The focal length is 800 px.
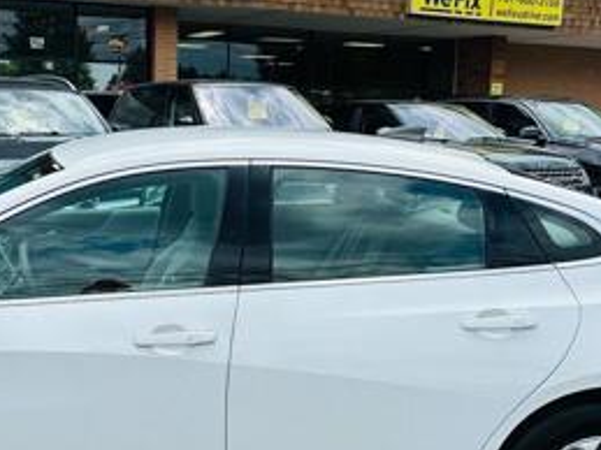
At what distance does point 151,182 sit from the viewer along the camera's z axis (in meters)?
2.64

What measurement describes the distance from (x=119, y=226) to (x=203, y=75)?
52.7 feet

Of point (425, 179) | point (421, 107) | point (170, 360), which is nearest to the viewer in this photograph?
point (170, 360)

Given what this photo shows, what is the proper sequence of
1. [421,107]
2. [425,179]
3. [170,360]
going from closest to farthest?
[170,360]
[425,179]
[421,107]

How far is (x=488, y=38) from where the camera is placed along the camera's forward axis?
20.4 m

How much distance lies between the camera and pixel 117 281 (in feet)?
8.29

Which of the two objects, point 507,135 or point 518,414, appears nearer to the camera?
point 518,414

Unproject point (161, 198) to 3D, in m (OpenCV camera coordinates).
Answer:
(-0.47, -0.09, 2.66)

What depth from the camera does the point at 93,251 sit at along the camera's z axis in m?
2.57

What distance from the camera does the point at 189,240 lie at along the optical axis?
264cm

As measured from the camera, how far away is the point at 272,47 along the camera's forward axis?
19.7 m

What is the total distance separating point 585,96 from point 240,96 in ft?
57.7

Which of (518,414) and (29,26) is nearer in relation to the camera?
(518,414)

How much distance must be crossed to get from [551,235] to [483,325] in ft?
1.46

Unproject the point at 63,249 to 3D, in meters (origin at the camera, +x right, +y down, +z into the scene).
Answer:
(-0.77, 0.08, 2.53)

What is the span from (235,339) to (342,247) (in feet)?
1.68

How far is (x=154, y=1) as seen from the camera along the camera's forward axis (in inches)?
490

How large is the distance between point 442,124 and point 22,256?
940 cm

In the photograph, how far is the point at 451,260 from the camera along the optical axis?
2871 millimetres

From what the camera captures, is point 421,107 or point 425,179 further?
point 421,107

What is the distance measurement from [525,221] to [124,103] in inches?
296

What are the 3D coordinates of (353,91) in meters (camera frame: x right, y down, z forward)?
(1.30, -3.52, 21.65)

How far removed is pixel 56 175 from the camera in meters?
2.57
